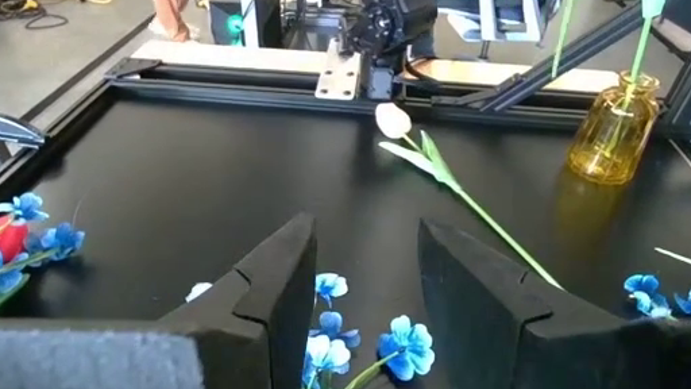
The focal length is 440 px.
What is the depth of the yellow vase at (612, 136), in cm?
43.2
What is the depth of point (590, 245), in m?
0.39
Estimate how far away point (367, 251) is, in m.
0.38
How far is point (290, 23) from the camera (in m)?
2.42
